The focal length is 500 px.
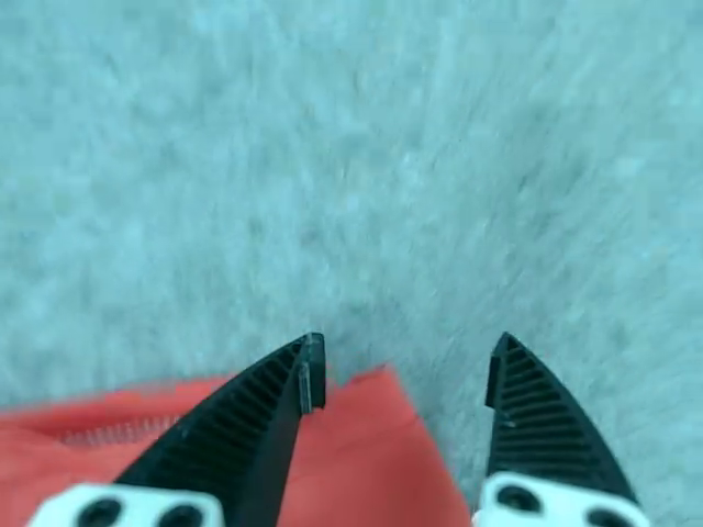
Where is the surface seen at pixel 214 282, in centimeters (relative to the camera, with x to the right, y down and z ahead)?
(-3.6, 0.7, 14.3)

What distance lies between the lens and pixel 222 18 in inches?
5.29

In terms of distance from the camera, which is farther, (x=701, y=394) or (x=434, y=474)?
(x=701, y=394)

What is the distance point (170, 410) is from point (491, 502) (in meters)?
0.10

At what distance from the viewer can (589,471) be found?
0.08m

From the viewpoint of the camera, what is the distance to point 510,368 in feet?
0.37

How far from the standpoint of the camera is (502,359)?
0.379 feet

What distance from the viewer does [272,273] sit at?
0.482ft

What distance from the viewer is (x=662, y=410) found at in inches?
7.44

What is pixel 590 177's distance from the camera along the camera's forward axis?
16.7cm

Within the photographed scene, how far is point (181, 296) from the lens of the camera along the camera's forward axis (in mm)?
142

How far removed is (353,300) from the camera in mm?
154

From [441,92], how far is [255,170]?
6.1 centimetres

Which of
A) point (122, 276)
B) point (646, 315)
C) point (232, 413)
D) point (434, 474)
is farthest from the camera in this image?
point (646, 315)

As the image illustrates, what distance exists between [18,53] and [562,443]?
150 millimetres

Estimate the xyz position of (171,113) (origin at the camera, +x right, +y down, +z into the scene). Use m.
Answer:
(-0.045, -0.039, 0.135)

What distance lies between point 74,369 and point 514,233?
0.14 metres

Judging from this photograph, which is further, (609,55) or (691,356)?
(691,356)

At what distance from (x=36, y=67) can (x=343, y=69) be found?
79 millimetres

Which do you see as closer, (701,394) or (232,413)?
(232,413)

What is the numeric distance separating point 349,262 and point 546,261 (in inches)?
2.67

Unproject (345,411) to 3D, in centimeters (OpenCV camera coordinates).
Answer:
(0.2, 4.6, 15.1)

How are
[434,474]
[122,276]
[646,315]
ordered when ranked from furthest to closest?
[646,315] → [434,474] → [122,276]
